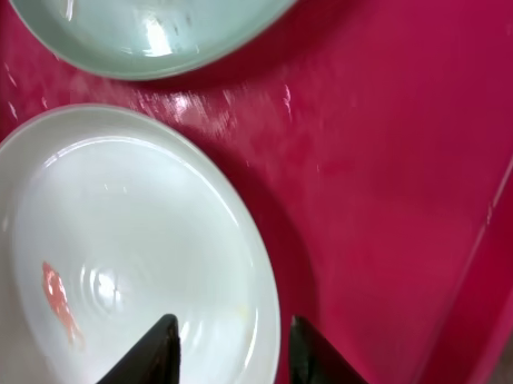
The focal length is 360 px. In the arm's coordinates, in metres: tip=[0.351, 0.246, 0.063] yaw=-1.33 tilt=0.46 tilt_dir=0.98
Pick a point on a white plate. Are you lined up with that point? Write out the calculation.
White plate: at (105, 200)
Going straight down, the gripper lands at: (284, 264)
Error right in the picture ≈ -0.094 m
Error up in the picture ≈ 0.024 m
Picture right, in the arm's axes = (cos(yaw), sin(yaw)) = (cos(-1.33), sin(-1.33)) = (0.238, -0.971)
Picture up, in the arm's axes = (-sin(yaw), cos(yaw)) = (0.971, 0.238)
Move = error right × picture right + error up × picture up = -0.094 × (0.238, -0.971) + 0.024 × (0.971, 0.238) = (0.001, 0.097) m
New position = tip + move = (0.351, 0.246) + (0.001, 0.097) = (0.352, 0.343) m
Distance to move = √(0.001² + 0.097²) = 0.097 m
Lined up (within 0.02 m)? 0.097 ≥ 0.02, so no
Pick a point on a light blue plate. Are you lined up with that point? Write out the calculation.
Light blue plate: at (129, 39)
Going straight down, the gripper lands at: (284, 264)
Error right in the picture ≈ -0.078 m
Error up in the picture ≈ 0.105 m
Picture right, in the arm's axes = (cos(yaw), sin(yaw)) = (cos(-1.33), sin(-1.33)) = (0.238, -0.971)
Picture up, in the arm's axes = (-sin(yaw), cos(yaw)) = (0.971, 0.238)
Move = error right × picture right + error up × picture up = -0.078 × (0.238, -0.971) + 0.105 × (0.971, 0.238) = (0.083, 0.101) m
New position = tip + move = (0.351, 0.246) + (0.083, 0.101) = (0.434, 0.347) m
Distance to move = √(0.083² + 0.101²) = 0.131 m
Lined up (within 0.02 m)? 0.131 ≥ 0.02, so no
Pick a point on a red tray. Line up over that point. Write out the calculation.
Red tray: at (388, 122)
Going straight down, the gripper lands at: (284, 264)
Error right in the picture ≈ 0.040 m
Error up in the picture ≈ 0.060 m
Picture right, in the arm's axes = (cos(yaw), sin(yaw)) = (cos(-1.33), sin(-1.33)) = (0.238, -0.971)
Picture up, in the arm's axes = (-sin(yaw), cos(yaw)) = (0.971, 0.238)
Move = error right × picture right + error up × picture up = 0.040 × (0.238, -0.971) + 0.060 × (0.971, 0.238) = (0.068, -0.025) m
New position = tip + move = (0.351, 0.246) + (0.068, -0.025) = (0.419, 0.221) m
Distance to move = √(0.068² + (-0.025)²) = 0.072 m
Lined up before the move (within 0.02 m)? 0.072 ≥ 0.02, so no
